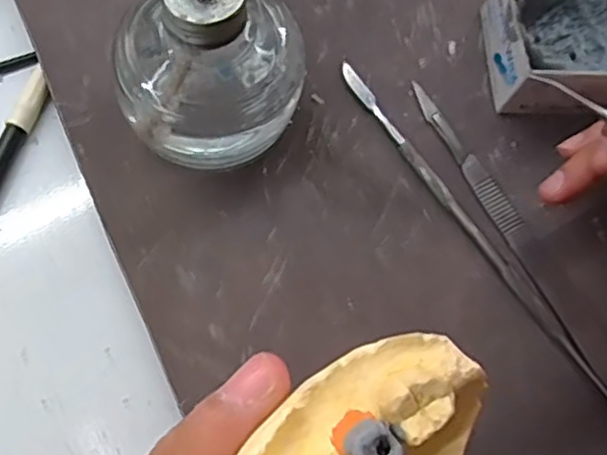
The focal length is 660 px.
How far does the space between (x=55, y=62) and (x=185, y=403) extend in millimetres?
151

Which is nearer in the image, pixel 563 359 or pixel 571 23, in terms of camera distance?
pixel 563 359

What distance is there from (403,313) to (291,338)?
45 mm

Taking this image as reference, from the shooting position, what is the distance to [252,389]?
11.6cm

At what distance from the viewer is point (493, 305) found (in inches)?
10.64

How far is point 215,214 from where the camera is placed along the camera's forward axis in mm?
270

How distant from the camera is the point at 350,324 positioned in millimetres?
262

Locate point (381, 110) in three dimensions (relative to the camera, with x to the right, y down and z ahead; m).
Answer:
(0.032, -0.050, 0.285)

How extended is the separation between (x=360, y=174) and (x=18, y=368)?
0.157 m

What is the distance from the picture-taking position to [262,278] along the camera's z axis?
264 mm

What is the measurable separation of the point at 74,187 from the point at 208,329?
8.3 centimetres

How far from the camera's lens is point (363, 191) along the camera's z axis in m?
0.279

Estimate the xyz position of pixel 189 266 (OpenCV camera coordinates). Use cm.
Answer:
(-4.6, 1.5, 26.2)

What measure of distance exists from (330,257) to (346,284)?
12 mm

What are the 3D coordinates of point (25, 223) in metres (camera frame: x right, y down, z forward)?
(-0.115, -0.001, 0.263)

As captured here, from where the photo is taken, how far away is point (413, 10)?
306mm

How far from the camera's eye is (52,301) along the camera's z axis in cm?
25.5

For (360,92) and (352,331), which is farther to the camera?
(360,92)

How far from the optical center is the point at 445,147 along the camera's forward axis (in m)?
0.286

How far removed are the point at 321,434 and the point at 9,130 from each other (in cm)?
20.8

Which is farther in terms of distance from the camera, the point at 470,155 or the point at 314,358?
the point at 470,155
